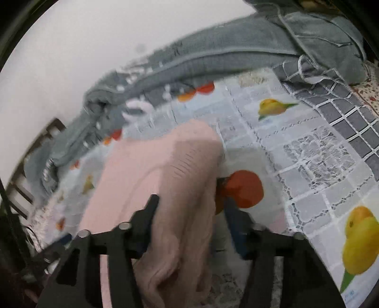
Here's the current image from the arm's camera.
Between the point at 133,77 and the point at 226,51, the one that lies farther from the camera is the point at 133,77.
Relative to the camera, the point at 287,173 sits at a depth of 12.9 cm.
The depth of the point at 111,111 is 37.3 cm.
From the viewpoint of this photo, the point at 176,42 is 39.3 cm away.
